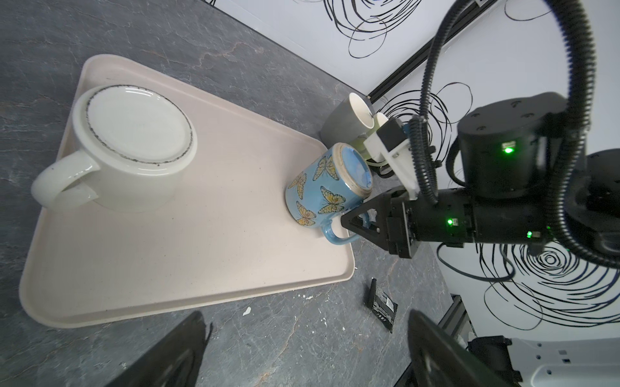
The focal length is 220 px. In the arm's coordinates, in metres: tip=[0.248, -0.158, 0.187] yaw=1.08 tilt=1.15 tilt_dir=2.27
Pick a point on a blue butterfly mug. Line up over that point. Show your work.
Blue butterfly mug: at (319, 191)
Where the gripper would land: (188, 332)
Error right in the picture ≈ 0.110 m
Error up in the picture ≈ 0.159 m
Picture right, in the arm's axes = (cos(yaw), sin(yaw)) = (cos(1.08), sin(1.08)) = (0.471, 0.882)
Picture up, in the arm's axes = (-sin(yaw), cos(yaw)) = (-0.882, 0.471)
Move = error right · picture right + error up · picture up = 0.110 · (0.471, 0.882) + 0.159 · (-0.882, 0.471) = (-0.088, 0.172) m
Goal = tip + move = (0.248, -0.158) + (-0.088, 0.172) = (0.160, 0.014) m
Length of the move = √((-0.088)² + 0.172²) = 0.193 m
Lined up to begin with (within 0.02 m)? 0.193 ≥ 0.02, so no
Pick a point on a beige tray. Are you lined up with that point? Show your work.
Beige tray: at (168, 255)
Where the gripper would land: (188, 332)
Error right in the picture ≈ -0.037 m
Error up in the picture ≈ 0.064 m
Picture right, in the arm's axes = (cos(yaw), sin(yaw)) = (cos(1.08), sin(1.08)) = (0.471, 0.882)
Picture up, in the arm's axes = (-sin(yaw), cos(yaw)) = (-0.882, 0.471)
Move = error right · picture right + error up · picture up = -0.037 · (0.471, 0.882) + 0.064 · (-0.882, 0.471) = (-0.074, -0.002) m
Goal = tip + move = (0.248, -0.158) + (-0.074, -0.002) = (0.174, -0.160) m
Length of the move = √((-0.074)² + (-0.002)²) = 0.074 m
Lined up (within 0.02 m)? 0.074 ≥ 0.02, so no
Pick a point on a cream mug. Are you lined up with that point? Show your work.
Cream mug: at (134, 134)
Where the gripper would land: (188, 332)
Error right in the picture ≈ -0.093 m
Error up in the picture ≈ 0.124 m
Picture right, in the arm's axes = (cos(yaw), sin(yaw)) = (cos(1.08), sin(1.08)) = (0.471, 0.882)
Picture up, in the arm's axes = (-sin(yaw), cos(yaw)) = (-0.882, 0.471)
Move = error right · picture right + error up · picture up = -0.093 · (0.471, 0.882) + 0.124 · (-0.882, 0.471) = (-0.153, -0.024) m
Goal = tip + move = (0.248, -0.158) + (-0.153, -0.024) = (0.095, -0.182) m
Length of the move = √((-0.153)² + (-0.024)²) = 0.155 m
Lined up (within 0.02 m)? 0.155 ≥ 0.02, so no
